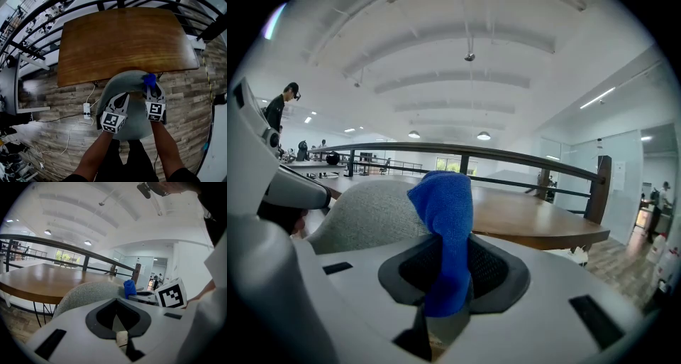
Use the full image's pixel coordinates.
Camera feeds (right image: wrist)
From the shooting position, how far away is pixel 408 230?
132mm

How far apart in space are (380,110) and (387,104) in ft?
1.32

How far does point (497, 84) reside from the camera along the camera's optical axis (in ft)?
8.27

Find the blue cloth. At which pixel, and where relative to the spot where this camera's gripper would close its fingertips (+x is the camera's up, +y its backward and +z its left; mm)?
(443, 212), offset (27, 19, 2)

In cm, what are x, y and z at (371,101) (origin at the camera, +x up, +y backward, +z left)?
(317.4, -308.2, 330.6)

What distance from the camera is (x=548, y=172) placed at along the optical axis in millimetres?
1860

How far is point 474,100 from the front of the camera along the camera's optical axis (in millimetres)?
3497

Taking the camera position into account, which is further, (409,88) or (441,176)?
(409,88)

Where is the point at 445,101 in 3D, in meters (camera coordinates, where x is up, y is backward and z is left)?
(3.242, -3.771, 0.362)

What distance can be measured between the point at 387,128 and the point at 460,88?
12.816 ft

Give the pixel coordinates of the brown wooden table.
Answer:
(532, 210)

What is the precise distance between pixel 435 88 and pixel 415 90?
80.0 cm

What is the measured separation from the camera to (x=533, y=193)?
204.0cm

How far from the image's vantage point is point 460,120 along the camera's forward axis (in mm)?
4729

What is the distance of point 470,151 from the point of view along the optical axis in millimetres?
772

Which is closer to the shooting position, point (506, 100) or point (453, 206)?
point (453, 206)

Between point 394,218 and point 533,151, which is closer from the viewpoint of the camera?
point 394,218

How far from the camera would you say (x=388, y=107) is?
12.858 ft

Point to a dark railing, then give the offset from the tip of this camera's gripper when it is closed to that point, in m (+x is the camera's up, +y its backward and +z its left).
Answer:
[474, 151], offset (0.276, -0.660, -0.160)

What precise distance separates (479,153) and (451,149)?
209 millimetres
